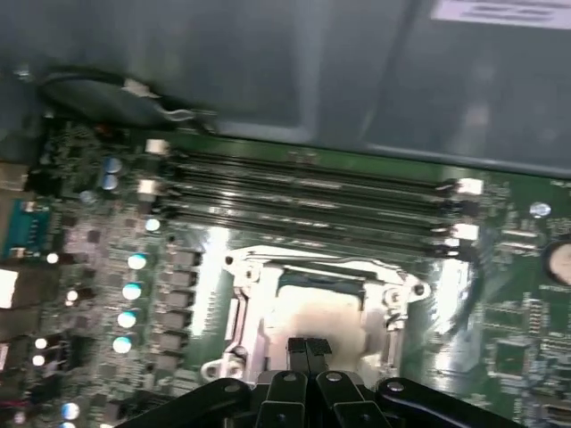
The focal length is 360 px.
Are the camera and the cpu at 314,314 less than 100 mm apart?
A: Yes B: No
B
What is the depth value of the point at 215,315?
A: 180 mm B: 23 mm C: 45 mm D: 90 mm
A
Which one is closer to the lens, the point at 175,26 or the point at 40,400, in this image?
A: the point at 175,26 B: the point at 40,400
A
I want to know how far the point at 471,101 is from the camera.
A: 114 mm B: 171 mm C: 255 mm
A
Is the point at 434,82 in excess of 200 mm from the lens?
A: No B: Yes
A
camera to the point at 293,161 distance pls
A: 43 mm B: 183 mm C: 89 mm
B
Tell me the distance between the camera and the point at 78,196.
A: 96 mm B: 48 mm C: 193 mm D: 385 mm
C
